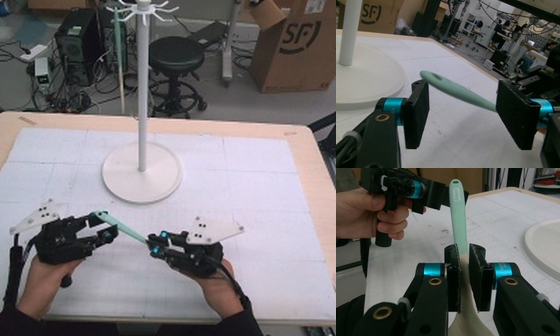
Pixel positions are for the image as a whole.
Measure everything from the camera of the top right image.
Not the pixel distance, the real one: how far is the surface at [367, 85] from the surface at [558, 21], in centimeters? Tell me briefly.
About 106.3 centimeters, straight-line.

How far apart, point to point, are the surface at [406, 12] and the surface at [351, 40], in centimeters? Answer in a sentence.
It's about 315.5 centimeters.

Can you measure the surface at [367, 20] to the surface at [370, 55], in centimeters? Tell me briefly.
About 146.6 centimeters.

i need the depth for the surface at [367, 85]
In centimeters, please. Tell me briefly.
23.7 centimeters or so.

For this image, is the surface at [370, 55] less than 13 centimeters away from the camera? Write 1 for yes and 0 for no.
0

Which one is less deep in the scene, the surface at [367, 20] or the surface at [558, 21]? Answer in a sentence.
The closer one is the surface at [558, 21].

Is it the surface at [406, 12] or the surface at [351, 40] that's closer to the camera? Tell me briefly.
the surface at [351, 40]

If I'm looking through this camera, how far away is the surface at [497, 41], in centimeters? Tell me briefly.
Roughly 412.1 centimeters from the viewpoint.

